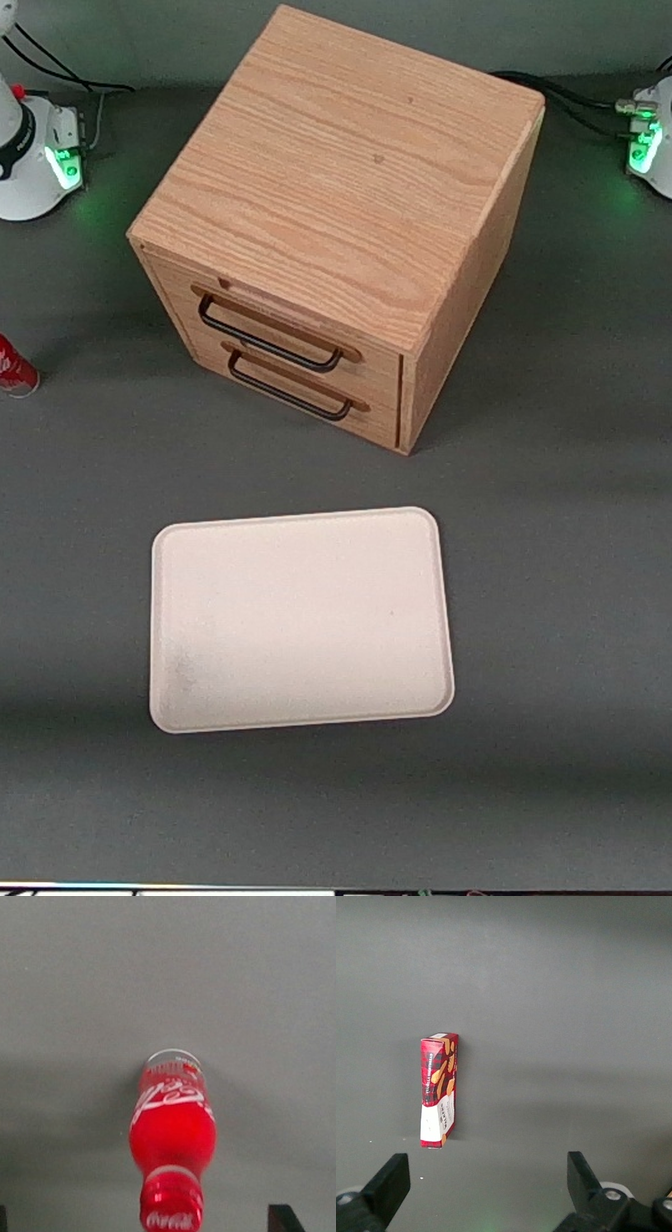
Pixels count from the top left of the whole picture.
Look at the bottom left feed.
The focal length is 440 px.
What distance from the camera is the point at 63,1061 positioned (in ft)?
1.177

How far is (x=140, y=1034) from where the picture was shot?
0.352 metres

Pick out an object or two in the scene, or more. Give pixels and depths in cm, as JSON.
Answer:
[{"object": "bottle", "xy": [173, 1142], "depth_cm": 22.6}]

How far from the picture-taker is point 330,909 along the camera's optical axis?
0.325m

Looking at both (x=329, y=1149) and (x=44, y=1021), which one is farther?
(x=329, y=1149)

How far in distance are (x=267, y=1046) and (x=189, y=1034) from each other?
63 millimetres

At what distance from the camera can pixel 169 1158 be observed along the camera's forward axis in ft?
0.713

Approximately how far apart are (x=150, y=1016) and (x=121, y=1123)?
0.096 meters

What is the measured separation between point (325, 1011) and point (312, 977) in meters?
0.030

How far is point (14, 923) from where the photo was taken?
0.328 m

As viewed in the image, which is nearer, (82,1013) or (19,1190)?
(82,1013)

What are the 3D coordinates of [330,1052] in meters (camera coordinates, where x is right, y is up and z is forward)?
(0.131, 0.009, 0.357)

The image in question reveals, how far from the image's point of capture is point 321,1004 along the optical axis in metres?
0.346

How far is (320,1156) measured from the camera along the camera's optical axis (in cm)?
38.4

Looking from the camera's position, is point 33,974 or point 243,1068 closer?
point 33,974

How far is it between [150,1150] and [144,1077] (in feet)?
0.325

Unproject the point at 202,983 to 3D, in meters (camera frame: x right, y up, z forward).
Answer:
(0.026, 0.062, 0.341)

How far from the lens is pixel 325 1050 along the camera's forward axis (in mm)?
356
